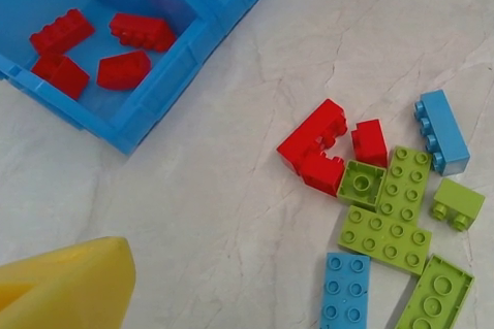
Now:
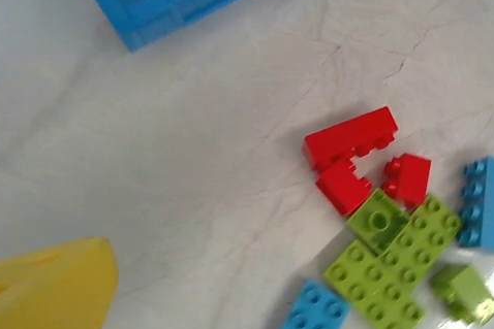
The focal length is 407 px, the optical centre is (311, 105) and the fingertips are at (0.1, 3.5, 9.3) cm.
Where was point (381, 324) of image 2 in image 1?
[399, 258]
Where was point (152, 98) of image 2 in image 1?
[156, 183]
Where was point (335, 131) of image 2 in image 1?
[297, 134]
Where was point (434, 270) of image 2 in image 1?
[428, 201]
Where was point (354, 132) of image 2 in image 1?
[312, 127]
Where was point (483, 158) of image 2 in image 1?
[420, 99]
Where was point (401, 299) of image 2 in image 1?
[406, 232]
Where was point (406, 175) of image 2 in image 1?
[364, 138]
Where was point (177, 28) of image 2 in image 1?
[153, 122]
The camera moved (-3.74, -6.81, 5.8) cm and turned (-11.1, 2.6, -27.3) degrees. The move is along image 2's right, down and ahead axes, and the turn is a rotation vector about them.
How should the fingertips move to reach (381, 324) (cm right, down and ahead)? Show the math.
In image 1: (399, 258)
Lens distortion: small
Without the rotation = (399, 258) rotated by (11.1, -2.6, 27.3) degrees = (319, 192)
Disparity in y = 192 - 324 = -132 px
Pixels from centre = 192 - 105 = 87 px
Depth = (focal length × move down - pixels from centre × move ahead) / disparity = (407 × (-6.81) - 87 × 5.8) / (-132) = (-2771.67 - 504.6) / (-132) = -3276.27 / (-132) = 24.8 cm
Right of the camera ≈ 4.3 cm
Down from the camera ≈ 13.5 cm
Offset = (right, down, depth) - fingertips = (4.3, 13.5, 24.8) - (0.1, 3.5, 9.3) = (4.2, 10.0, 15.5) cm
Would closing now pinch that exact spot? no
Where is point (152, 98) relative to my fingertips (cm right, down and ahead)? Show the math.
In image 1: (156, 183)
Lens distortion: small
Without the rotation = (156, 183) rotated by (11.1, -2.6, 27.3) degrees = (135, 22)
Disparity in y = 22 - 98 = -76 px
Pixels from centre = 22 - 105 = -83 px
Depth = (focal length × move down - pixels from centre × move ahead) / disparity = (407 × (-6.81) - (-83) × 5.8) / (-76) = (-2771.67 - (-481.4)) / (-76) = -2290.27 / (-76) = 30.1 cm
Right of the camera = (x - centre x) × depth / focal length = (152 - 311) × 30.1 / 407 = -11.8 cm
Down from the camera = (y - centre y) × depth / focal length = (98 - 105) × 30.1 / 407 = -0.5 cm
Offset = (right, down, depth) - fingertips = (-11.8, -0.5, 30.1) - (0.1, 3.5, 9.3) = (-11.9, -4.0, 20.8) cm
Would closing now pinch that exact spot? no
